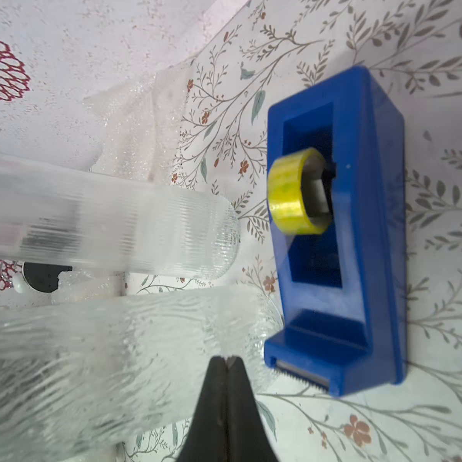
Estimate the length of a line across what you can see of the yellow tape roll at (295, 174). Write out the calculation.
Real span ≈ 2.7 cm
Edges: (268, 196), (323, 190)
Apparent span = √((323 − 268)² + (196 − 190)²) = 55 px
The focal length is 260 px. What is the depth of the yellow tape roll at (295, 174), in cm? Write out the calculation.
Depth = focal length × real span ÷ apparent span = 260 × 2.7 ÷ 55 = 12.8 cm
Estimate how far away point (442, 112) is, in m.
0.151
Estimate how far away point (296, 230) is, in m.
0.136
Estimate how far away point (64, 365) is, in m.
0.116
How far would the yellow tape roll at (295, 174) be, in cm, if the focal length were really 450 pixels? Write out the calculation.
Depth = focal length × real span ÷ apparent span = 450 × 2.7 ÷ 55 = 22.1 cm
